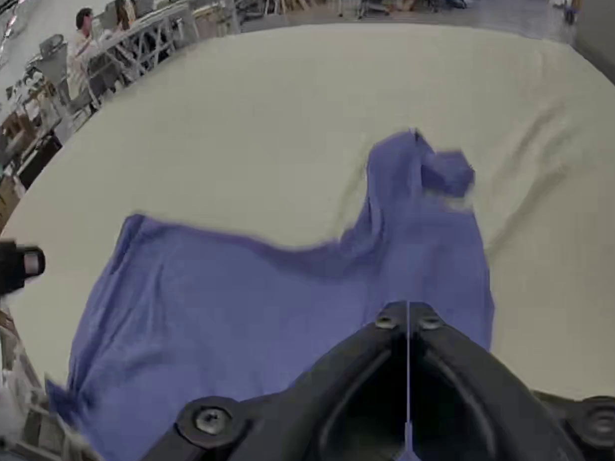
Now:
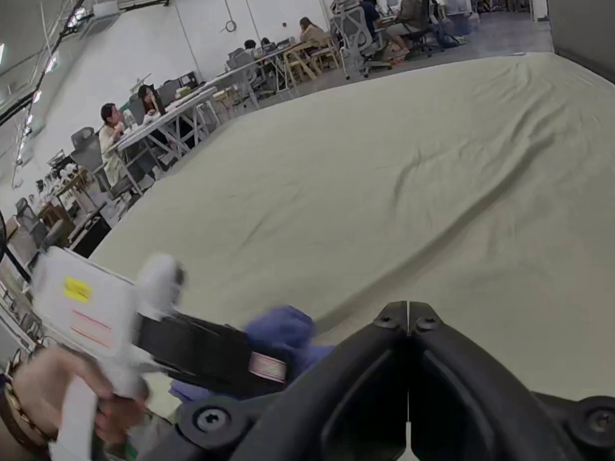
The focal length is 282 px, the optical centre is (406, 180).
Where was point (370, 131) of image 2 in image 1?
[334, 92]
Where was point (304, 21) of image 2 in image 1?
out of view
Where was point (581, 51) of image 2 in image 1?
[608, 58]
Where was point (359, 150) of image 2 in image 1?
[312, 119]
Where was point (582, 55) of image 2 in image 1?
[608, 62]
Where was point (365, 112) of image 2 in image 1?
[337, 63]
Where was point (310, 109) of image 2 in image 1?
[278, 46]
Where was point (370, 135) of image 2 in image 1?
[332, 98]
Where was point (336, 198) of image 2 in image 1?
[262, 189]
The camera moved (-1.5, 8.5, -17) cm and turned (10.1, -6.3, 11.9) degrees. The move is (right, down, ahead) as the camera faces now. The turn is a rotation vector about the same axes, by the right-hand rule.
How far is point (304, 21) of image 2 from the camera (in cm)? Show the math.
Match in image 1: out of view, so can't triangulate
Depth ≈ 505.0 cm
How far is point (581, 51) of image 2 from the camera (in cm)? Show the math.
Match in image 1: (608, 58)
Lens distortion: too large to triangulate
Depth ≈ 91.5 cm
